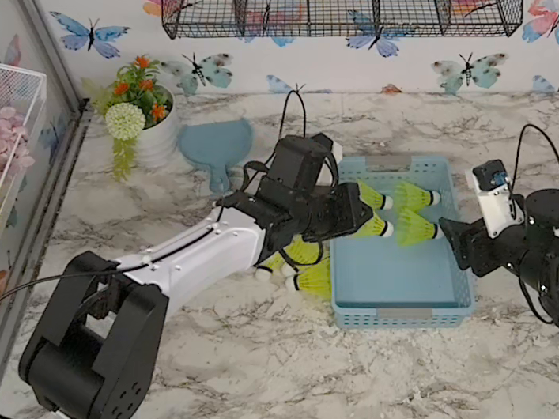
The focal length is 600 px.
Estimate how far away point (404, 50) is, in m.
1.181
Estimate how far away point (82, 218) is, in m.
1.061
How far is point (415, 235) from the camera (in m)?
0.991
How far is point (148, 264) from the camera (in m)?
0.530
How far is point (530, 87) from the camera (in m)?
1.256
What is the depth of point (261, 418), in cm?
84.5
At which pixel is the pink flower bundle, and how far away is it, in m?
(2, 134), 0.705 m
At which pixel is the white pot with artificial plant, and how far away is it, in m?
(137, 110), 1.014 m
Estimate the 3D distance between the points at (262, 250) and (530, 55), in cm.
76.0
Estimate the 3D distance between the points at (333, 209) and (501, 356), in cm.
35.7
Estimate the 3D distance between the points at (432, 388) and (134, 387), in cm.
51.1
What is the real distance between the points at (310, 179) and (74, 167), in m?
0.612
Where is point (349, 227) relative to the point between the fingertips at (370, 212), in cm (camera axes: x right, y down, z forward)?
-3.6, 1.1, -10.3
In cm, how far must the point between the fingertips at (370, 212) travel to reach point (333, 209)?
11.5
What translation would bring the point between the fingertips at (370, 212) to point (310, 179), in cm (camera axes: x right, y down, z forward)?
-8.6, -5.4, -16.0
